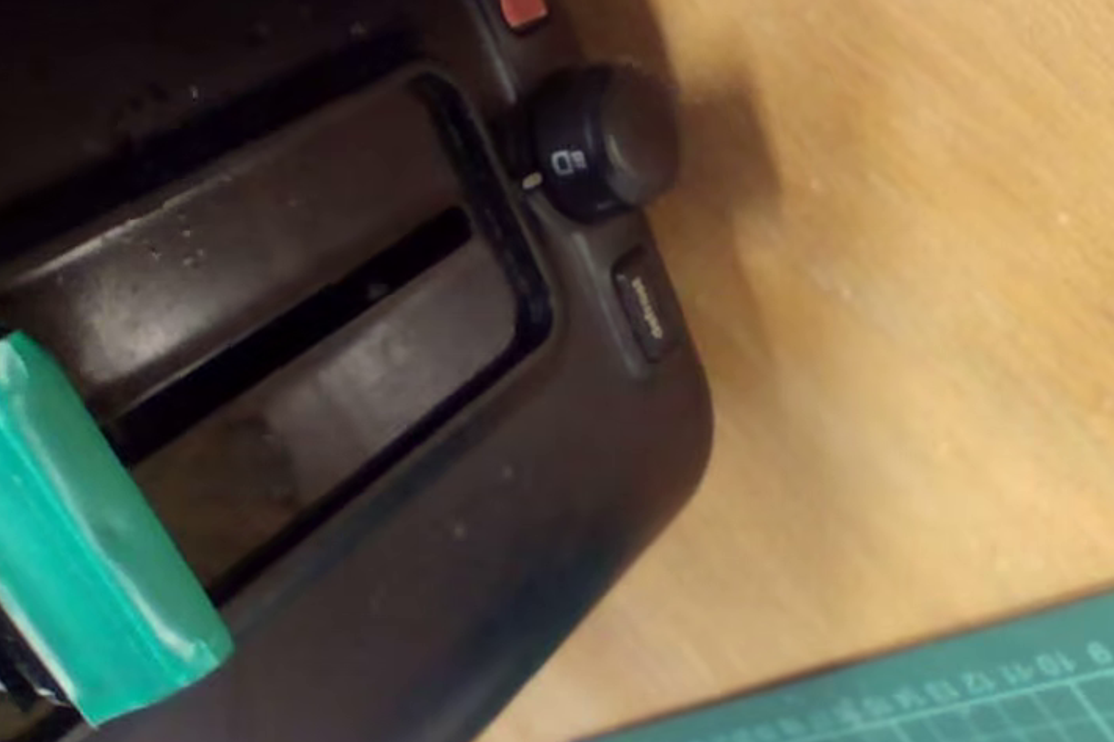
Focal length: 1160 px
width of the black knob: 3.8 cm
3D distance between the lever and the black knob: 15.7 cm
